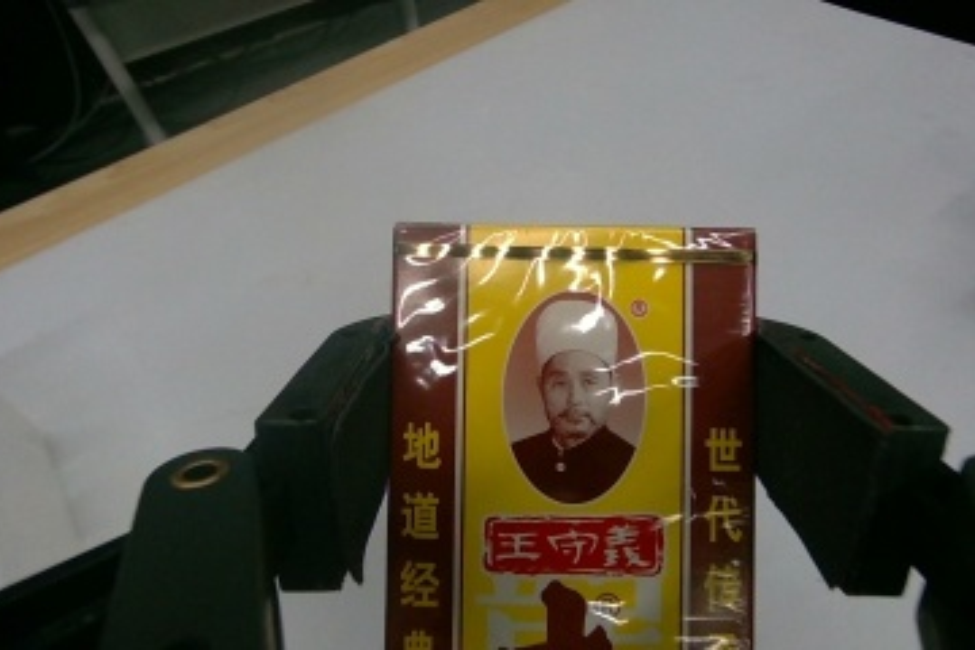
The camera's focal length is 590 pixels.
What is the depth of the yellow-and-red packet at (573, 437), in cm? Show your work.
Physical size ≈ 5.5 cm
Endpoints: (394, 436), (752, 439)
Size in pixels = √((752 − 394)² + (439 − 436)²) = 358 px
Distance from the camera = focal length × physical size ÷ size in pixels = 590 × 5.5 ÷ 358 = 9.1 cm
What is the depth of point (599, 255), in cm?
9.1
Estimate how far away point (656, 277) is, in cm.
9.1
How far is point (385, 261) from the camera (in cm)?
28.8
